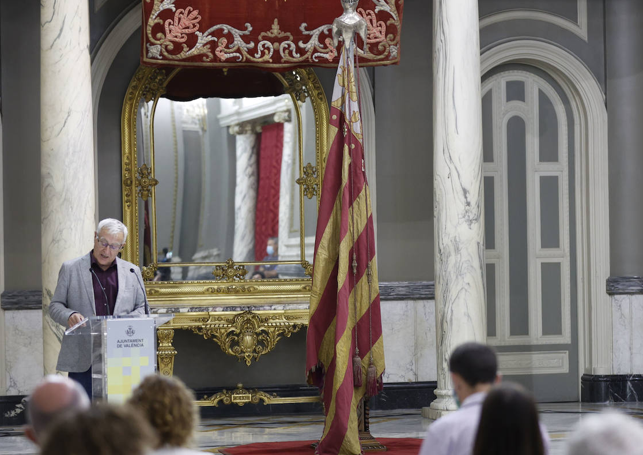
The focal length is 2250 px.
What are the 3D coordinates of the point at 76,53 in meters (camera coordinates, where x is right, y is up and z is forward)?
(-1.68, 1.19, 15.45)

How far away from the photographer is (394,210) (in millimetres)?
18353

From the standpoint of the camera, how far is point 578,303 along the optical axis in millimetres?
19054

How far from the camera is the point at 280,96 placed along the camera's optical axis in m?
18.5

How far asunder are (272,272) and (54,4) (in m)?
3.67

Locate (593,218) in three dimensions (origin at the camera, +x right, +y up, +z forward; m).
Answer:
(2.28, 0.08, 18.83)

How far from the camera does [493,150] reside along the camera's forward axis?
18951mm

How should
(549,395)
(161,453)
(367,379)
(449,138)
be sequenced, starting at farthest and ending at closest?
(549,395), (449,138), (367,379), (161,453)

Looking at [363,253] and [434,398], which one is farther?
[434,398]

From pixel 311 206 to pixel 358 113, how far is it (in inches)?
182

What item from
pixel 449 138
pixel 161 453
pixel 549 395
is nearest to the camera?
pixel 161 453

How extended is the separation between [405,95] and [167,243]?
2.30 meters

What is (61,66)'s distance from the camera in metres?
15.4

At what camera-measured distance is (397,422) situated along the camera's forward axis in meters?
16.9

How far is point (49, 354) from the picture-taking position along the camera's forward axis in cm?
1540

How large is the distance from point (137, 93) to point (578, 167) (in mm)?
3846

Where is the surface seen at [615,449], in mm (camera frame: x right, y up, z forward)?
(604, -455, 4603)

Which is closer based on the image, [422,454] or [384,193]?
[422,454]

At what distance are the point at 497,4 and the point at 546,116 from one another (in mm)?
1078

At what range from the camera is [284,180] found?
18458 mm

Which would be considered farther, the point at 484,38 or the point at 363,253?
the point at 484,38

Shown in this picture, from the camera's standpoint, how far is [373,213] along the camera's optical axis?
59.9 ft

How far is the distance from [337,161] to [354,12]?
0.93m
